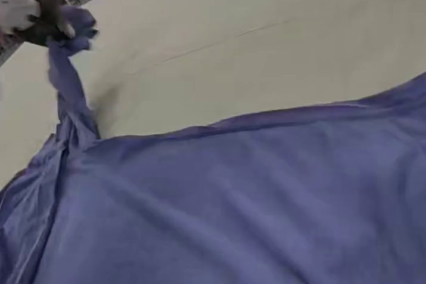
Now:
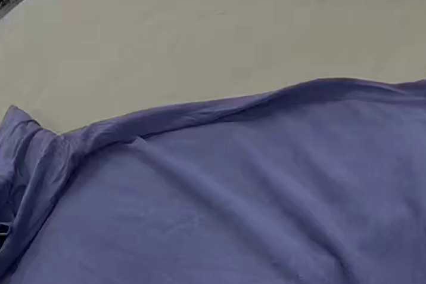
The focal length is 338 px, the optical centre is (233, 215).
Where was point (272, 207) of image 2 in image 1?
[246, 240]
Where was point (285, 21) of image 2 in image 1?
[253, 49]
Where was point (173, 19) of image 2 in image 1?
[151, 61]
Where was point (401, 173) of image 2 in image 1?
[366, 191]
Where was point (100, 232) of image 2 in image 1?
[99, 278]
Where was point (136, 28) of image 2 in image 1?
[118, 73]
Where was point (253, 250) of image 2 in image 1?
[231, 282]
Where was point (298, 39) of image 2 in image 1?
[265, 67]
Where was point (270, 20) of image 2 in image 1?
[239, 50]
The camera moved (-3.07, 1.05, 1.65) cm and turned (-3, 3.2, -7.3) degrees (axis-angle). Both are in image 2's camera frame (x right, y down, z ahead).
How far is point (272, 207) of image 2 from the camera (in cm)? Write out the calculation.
In image 1: (246, 240)
Lens distortion: small
Corrected for the turn = (246, 240) rotated by (3, -3.2, 7.3) degrees = (225, 223)
Parallax in x = 225 - 272 = -47 px
Pixels from centre = 225 - 233 = -8 px
Depth = (focal length · move right - pixels from centre · move ahead) / parallax = (338 · (-3.07) - (-8) · 1.65) / (-47) = (-1037.66 - (-13.2)) / (-47) = -1024.46 / (-47) = 21.8 cm
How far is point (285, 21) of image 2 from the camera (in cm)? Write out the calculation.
In image 1: (253, 49)
Lens distortion: too large to triangulate
Depth by eye ≈ 35.0 cm
